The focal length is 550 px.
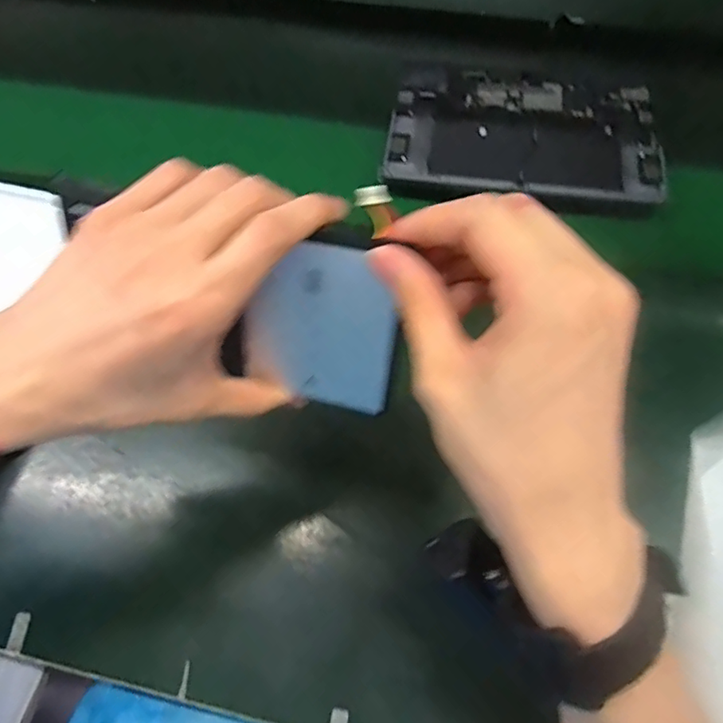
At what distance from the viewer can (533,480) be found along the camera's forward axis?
18.1 centimetres

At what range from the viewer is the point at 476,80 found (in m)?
0.56

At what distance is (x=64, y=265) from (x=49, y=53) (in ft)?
2.18

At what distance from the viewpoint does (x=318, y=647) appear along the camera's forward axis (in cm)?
36.8

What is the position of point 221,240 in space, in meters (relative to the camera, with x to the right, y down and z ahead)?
(-0.055, -0.047, 0.216)

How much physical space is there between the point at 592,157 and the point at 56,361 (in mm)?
498

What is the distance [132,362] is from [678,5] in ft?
3.63

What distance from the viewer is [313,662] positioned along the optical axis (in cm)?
36.3

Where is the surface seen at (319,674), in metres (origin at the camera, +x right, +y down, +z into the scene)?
(-0.027, 0.204, 0.358)

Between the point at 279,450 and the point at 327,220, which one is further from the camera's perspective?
the point at 279,450

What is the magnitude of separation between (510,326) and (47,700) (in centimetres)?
67.4

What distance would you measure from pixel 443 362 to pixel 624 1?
1.01 m

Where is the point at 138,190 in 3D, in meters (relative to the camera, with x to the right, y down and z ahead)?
(-0.093, -0.072, 0.231)

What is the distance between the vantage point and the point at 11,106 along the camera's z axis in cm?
59.8

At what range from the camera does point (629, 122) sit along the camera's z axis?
530 mm

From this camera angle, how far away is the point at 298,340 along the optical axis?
270 mm

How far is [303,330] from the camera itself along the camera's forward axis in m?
0.27

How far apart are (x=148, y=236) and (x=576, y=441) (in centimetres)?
17.3

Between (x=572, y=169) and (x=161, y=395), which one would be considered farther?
(x=572, y=169)

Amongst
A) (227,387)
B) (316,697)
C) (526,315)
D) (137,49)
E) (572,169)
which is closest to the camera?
(526,315)

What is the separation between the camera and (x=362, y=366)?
265 mm

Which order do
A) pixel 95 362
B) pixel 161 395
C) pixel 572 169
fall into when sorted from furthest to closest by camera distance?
1. pixel 572 169
2. pixel 161 395
3. pixel 95 362

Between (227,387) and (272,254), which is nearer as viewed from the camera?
(272,254)
